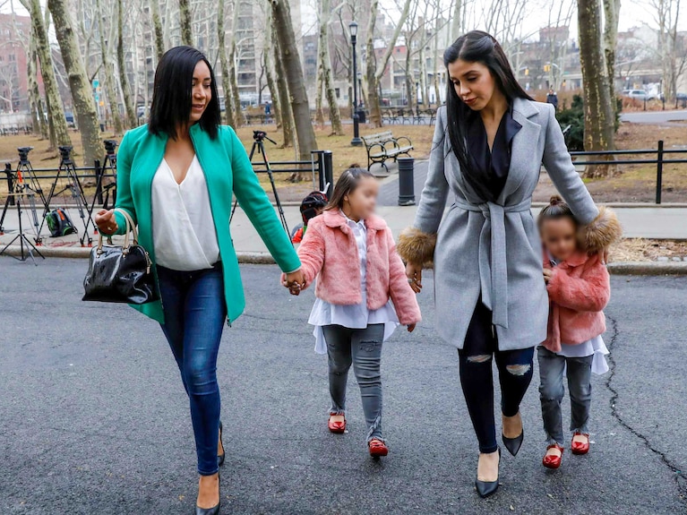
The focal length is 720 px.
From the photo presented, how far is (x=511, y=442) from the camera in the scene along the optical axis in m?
3.46

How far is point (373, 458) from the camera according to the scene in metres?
3.76

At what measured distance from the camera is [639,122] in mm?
34046

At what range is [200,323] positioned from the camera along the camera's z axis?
3.23m

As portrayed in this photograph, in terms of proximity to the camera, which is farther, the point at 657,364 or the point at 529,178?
the point at 657,364

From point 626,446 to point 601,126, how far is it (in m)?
12.0

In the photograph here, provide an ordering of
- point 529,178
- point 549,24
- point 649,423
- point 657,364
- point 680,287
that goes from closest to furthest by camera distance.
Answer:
1. point 529,178
2. point 649,423
3. point 657,364
4. point 680,287
5. point 549,24

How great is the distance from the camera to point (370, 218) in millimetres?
3791

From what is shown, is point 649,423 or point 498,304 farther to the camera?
point 649,423

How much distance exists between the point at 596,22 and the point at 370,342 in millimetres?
12190

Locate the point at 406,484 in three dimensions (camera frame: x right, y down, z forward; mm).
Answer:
(302, 1094, 3498)

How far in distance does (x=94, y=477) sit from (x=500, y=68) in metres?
2.80

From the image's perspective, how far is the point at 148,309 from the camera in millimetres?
3382

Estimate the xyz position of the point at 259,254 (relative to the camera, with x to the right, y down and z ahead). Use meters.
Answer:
(-1.09, -0.03, 9.32)

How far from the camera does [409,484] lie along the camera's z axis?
11.5 feet

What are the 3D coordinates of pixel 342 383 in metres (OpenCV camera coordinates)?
(-0.01, 0.69, 3.95)

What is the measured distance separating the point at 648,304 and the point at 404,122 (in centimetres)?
3704

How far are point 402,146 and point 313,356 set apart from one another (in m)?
20.2

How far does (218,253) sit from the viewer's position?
10.8 ft

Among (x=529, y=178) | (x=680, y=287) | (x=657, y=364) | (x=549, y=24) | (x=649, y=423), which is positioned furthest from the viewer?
(x=549, y=24)

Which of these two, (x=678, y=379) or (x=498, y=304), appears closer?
(x=498, y=304)

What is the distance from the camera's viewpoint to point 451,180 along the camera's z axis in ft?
10.6

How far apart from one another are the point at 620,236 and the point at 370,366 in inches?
53.0
